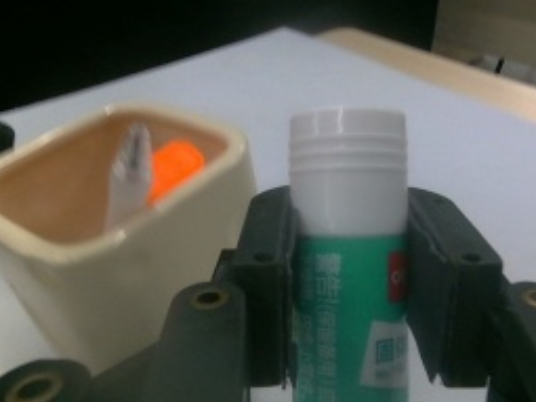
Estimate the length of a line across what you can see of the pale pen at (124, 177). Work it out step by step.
Actual span ≈ 1.1 cm
Edge pixels: (109, 176), (149, 180)
Span in the image = √((149 − 109)² + (180 − 176)²) = 40 px
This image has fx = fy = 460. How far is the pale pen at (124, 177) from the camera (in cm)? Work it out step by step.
Depth = focal length × actual span ÷ span in the image = 460 × 1.1 ÷ 40 = 12.7 cm
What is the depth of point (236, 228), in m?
0.161
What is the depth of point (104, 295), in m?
0.129
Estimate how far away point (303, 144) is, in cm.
9.4
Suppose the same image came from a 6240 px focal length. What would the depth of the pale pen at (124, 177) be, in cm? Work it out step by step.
Depth = focal length × actual span ÷ span in the image = 6240 × 1.1 ÷ 40 = 171.6 cm
